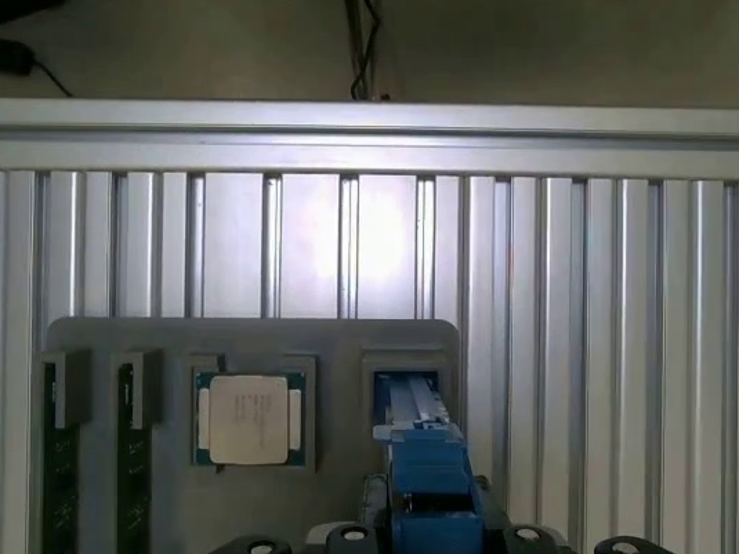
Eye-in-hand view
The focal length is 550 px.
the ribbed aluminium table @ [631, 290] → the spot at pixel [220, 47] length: 108 cm
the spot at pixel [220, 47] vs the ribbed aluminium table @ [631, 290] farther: The spot at pixel [220, 47]
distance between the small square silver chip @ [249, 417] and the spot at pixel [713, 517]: 24 cm
